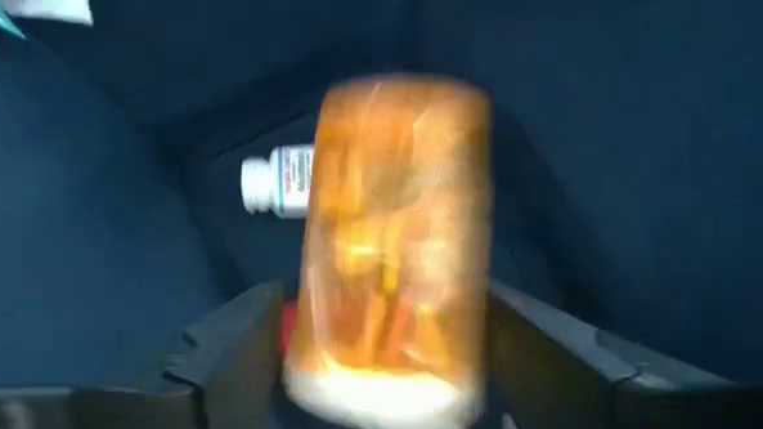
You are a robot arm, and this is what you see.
### The gripper needs to line up with the white bottle; what side-to-side move does that take? Tell me briefly.
About 6.6cm to the left.

### How far to go forward till I'm level with the white bottle? Tell me briefly.
Around 21.4cm to go.

